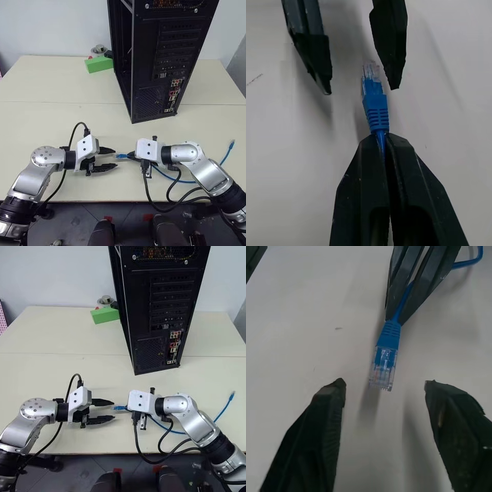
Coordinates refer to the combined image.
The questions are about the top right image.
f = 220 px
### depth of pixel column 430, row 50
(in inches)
8.6 inches

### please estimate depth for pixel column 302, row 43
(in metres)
0.105 metres

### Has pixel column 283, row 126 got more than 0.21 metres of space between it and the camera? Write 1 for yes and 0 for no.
0

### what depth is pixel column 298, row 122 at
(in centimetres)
14.7 centimetres

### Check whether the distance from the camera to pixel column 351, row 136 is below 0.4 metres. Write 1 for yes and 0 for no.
1

